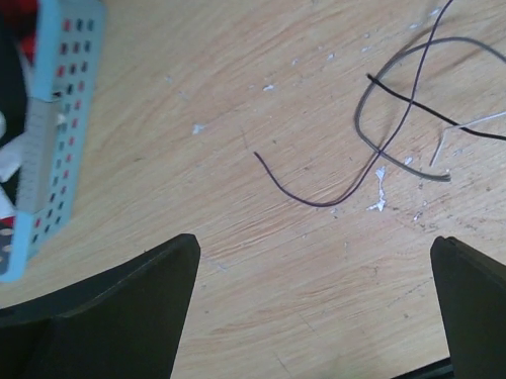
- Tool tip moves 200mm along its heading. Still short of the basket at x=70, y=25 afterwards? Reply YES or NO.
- NO
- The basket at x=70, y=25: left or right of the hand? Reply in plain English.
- Should be left.
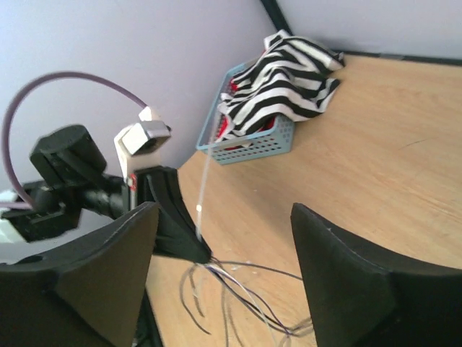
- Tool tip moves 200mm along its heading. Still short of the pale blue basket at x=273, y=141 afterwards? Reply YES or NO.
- YES
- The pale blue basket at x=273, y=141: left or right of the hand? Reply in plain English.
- Should be right.
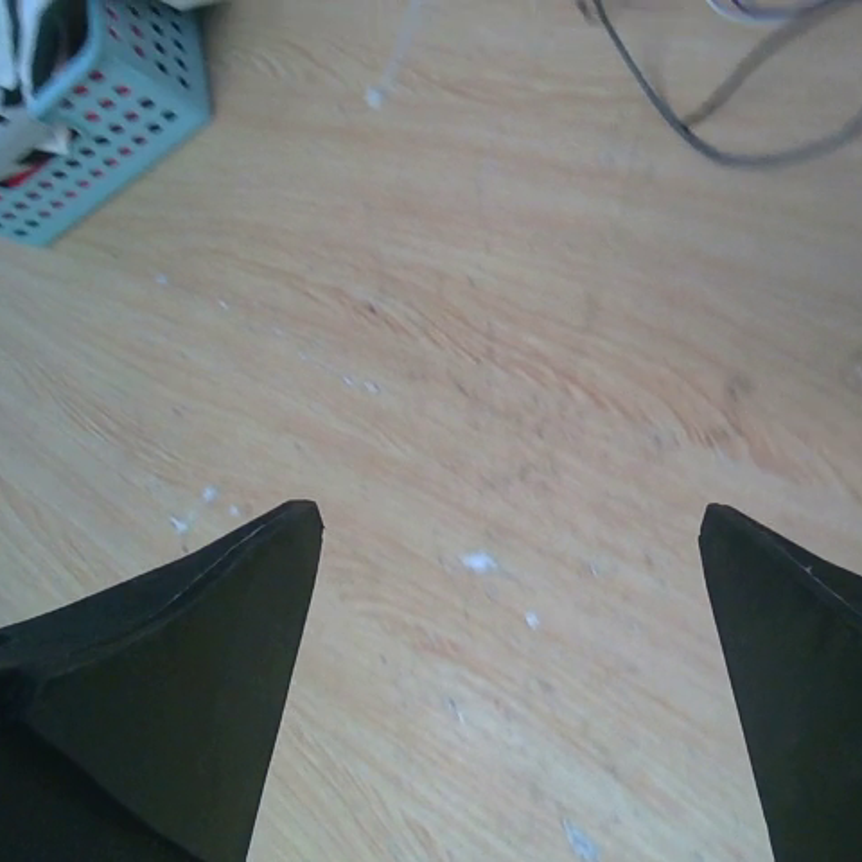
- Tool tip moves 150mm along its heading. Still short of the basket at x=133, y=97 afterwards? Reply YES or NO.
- YES
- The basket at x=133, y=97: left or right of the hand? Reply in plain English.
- Should be left.
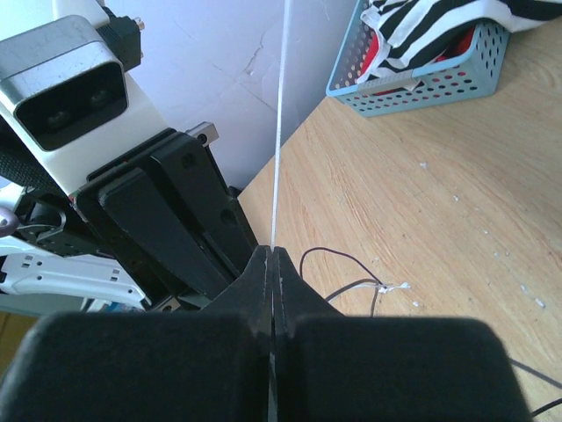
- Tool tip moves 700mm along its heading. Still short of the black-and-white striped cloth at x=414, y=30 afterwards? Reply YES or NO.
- NO
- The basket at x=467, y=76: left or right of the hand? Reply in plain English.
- Should be right.
